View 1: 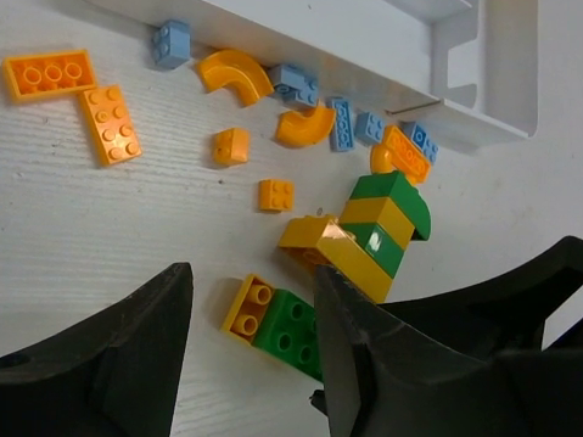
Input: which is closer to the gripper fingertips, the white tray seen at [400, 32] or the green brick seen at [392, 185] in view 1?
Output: the green brick
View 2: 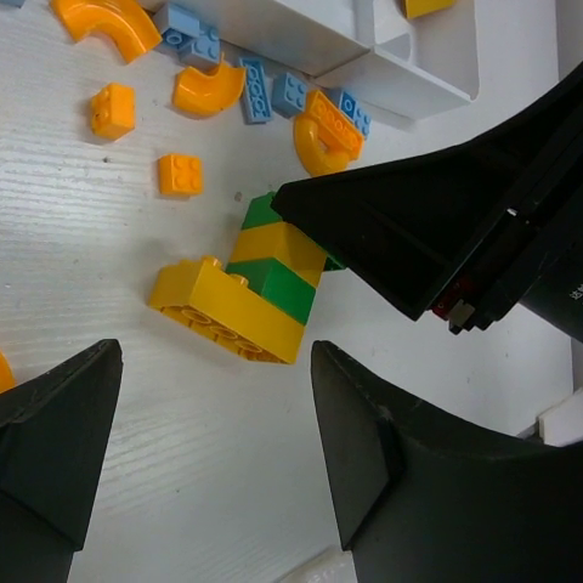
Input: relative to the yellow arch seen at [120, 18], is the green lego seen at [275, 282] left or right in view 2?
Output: right
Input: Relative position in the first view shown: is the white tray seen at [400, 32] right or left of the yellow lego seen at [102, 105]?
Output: right
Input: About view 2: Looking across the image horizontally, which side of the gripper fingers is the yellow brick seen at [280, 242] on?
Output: right
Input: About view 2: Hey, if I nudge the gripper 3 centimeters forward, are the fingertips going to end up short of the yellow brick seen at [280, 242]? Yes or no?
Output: yes
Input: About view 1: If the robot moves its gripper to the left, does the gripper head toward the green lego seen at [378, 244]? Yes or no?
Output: no
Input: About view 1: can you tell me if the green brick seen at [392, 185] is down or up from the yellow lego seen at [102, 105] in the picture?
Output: down
